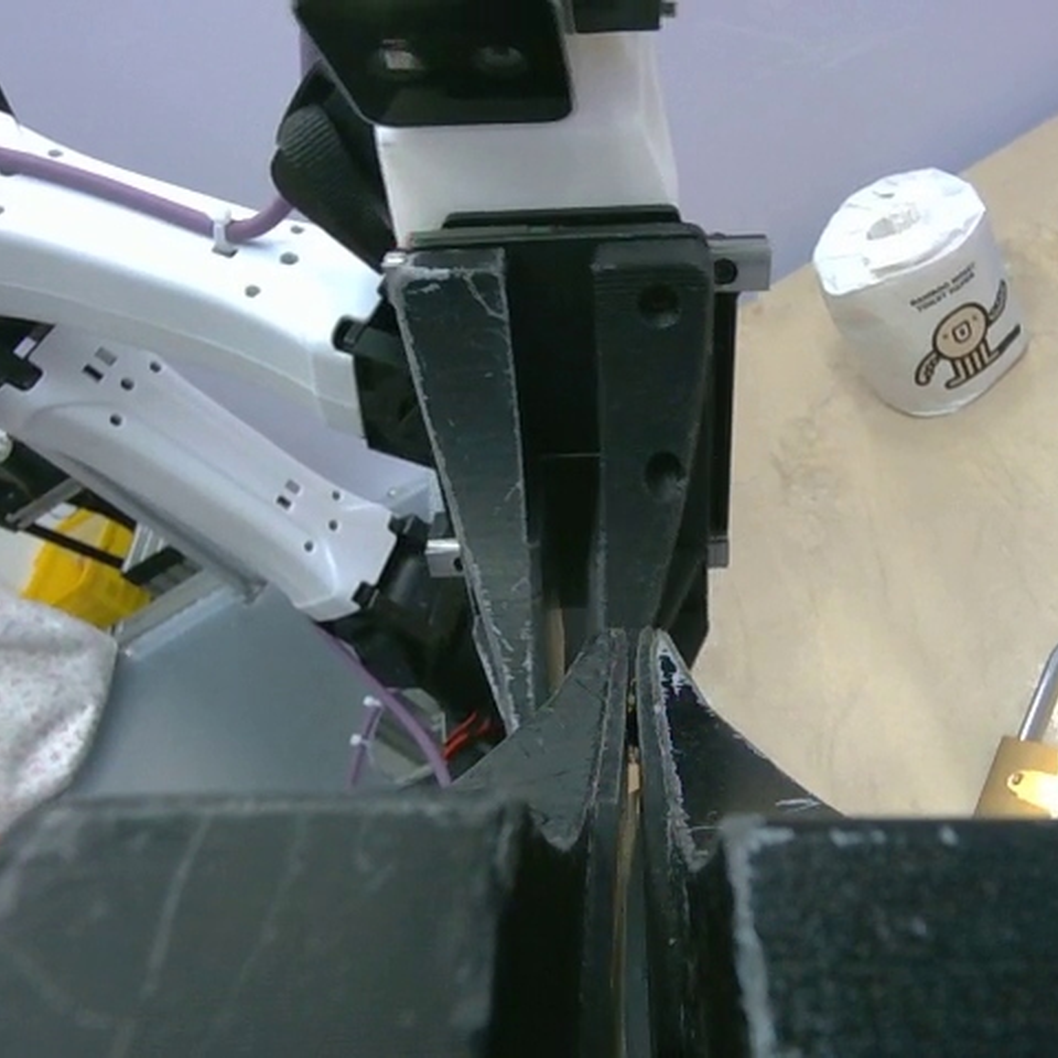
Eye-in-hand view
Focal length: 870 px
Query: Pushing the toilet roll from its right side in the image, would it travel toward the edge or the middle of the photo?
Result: The middle.
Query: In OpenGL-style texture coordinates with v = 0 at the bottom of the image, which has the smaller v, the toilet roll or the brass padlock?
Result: The brass padlock.
